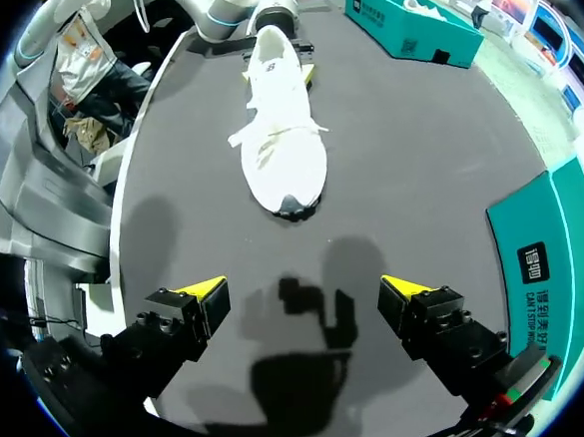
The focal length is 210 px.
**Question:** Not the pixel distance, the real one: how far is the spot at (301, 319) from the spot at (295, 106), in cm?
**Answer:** around 24.8 centimeters

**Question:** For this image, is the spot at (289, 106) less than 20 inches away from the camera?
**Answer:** yes

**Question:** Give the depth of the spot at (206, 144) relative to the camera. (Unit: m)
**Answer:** around 0.315 meters

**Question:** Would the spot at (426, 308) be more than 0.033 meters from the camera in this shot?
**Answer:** yes

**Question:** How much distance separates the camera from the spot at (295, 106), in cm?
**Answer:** around 22.2 centimeters

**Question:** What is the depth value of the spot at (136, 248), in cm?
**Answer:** around 27.7 centimeters

